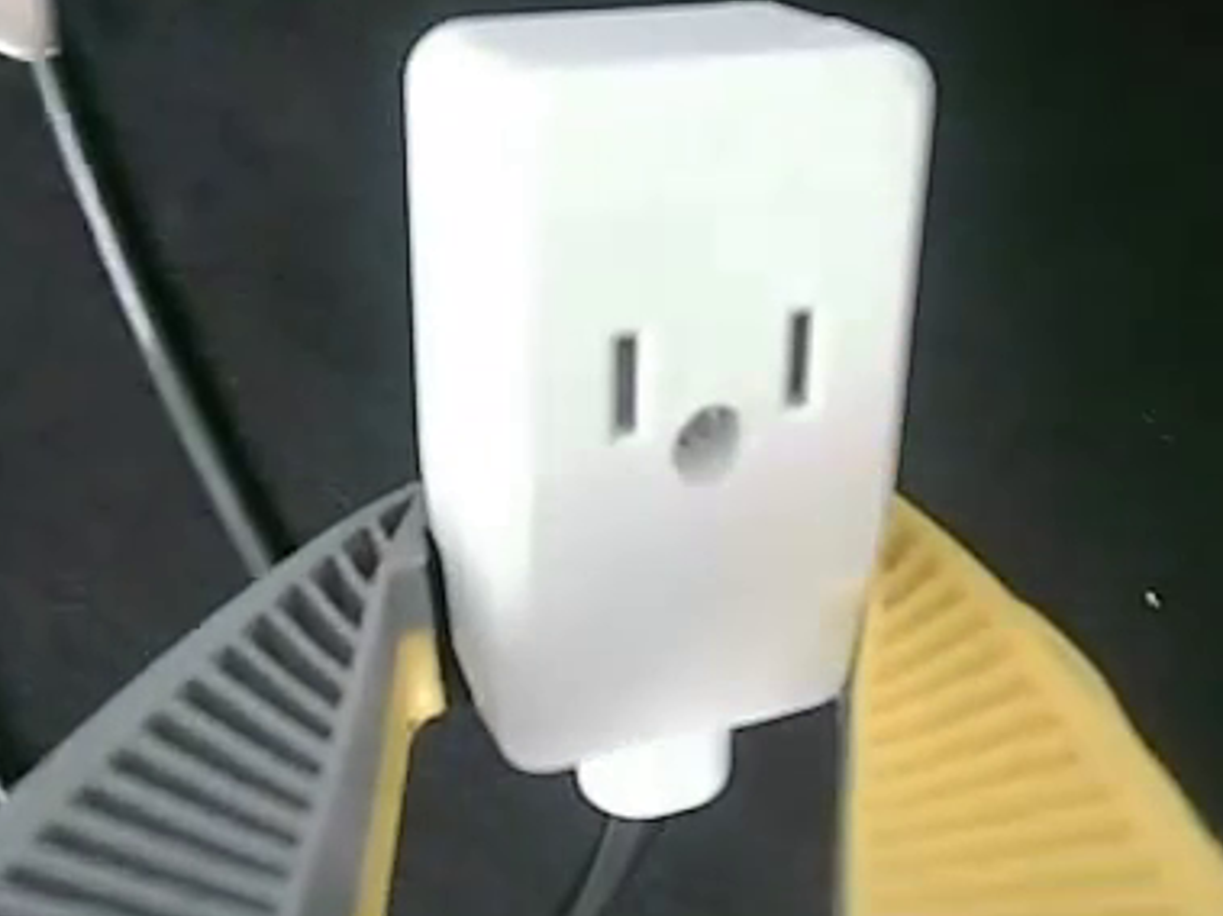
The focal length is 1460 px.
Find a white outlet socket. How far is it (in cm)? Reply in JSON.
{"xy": [666, 198], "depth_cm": 10.0}
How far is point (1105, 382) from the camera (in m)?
0.161
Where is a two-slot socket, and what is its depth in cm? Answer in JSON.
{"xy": [701, 449], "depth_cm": 10.9}
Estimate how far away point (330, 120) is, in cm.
16.9
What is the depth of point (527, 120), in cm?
9.6
